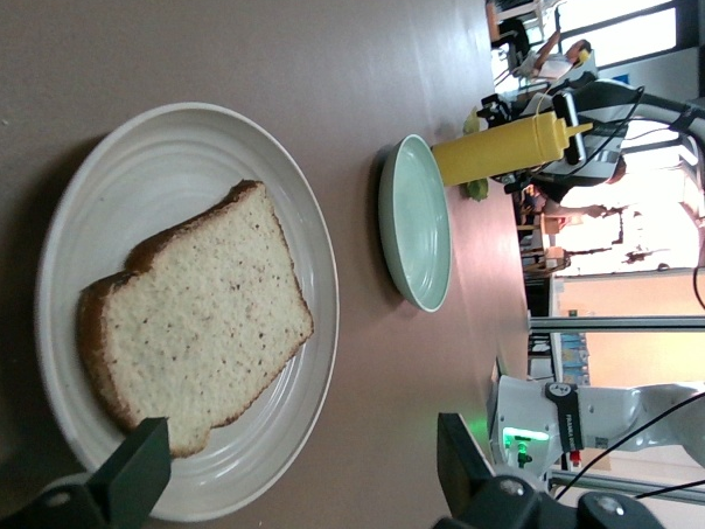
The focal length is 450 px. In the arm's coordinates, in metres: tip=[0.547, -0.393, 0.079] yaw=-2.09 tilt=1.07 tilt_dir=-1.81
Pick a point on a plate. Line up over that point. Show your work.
Plate: pixel (180, 154)
Spot straight below the gripper: (173, 409)
Offset right in the image ≈ 0.005 m
Offset up in the image ≈ 0.120 m
Image right, in the arm's axes = (cos(yaw), sin(yaw)) = (cos(-2.09), sin(-2.09)) = (-0.496, -0.868)
Image up, in the arm's axes = (-sin(yaw), cos(yaw)) = (0.868, -0.496)
Move = offset right × image right + offset up × image up = 0.005 × (-0.496, -0.868) + 0.120 × (0.868, -0.496) = (0.102, -0.064) m
New position = tip + move = (0.547, -0.393) + (0.102, -0.064) = (0.649, -0.457) m
Length of the move = √(0.102² + (-0.064)²) = 0.120 m
Lined up already (within 0.02 m)? 0.120 ≥ 0.02, so no
